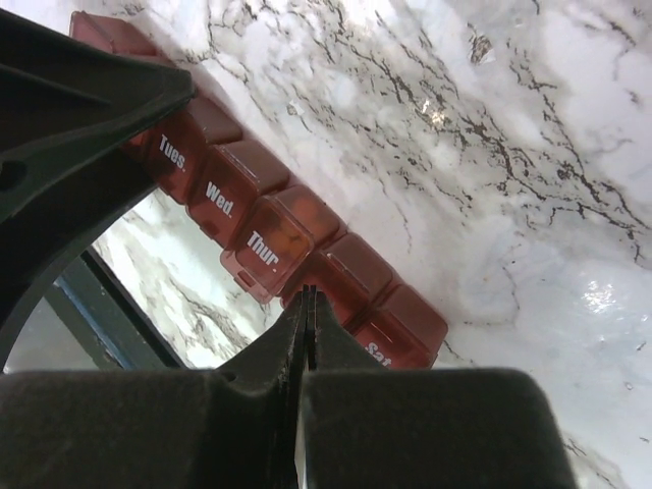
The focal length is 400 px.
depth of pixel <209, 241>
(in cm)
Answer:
Close to 21.5 centimeters.
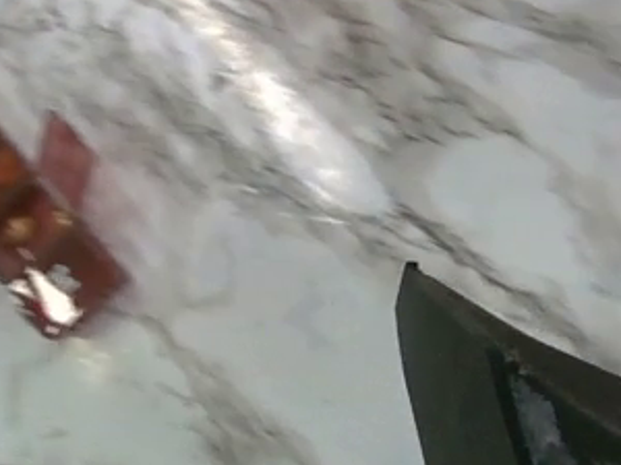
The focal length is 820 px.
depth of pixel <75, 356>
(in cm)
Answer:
Close to 32.3 centimeters.
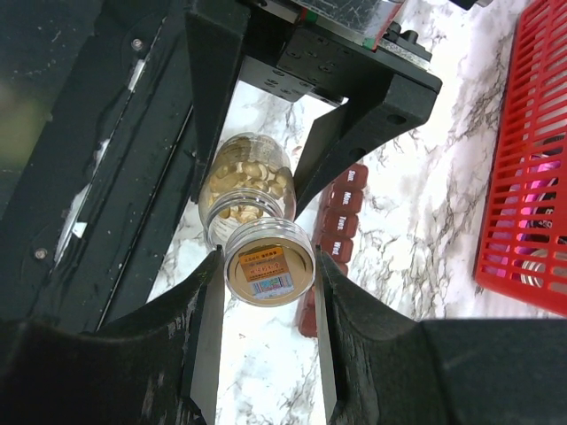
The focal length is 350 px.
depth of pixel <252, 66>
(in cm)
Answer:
Close to 17.6 centimeters.
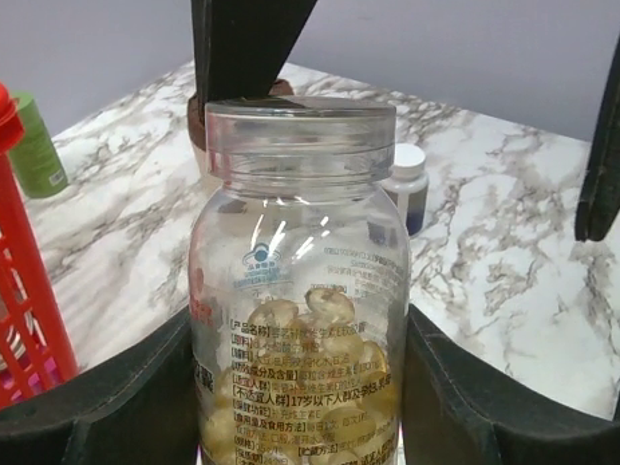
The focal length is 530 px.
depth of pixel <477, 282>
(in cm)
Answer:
Close to 48.1 centimeters.
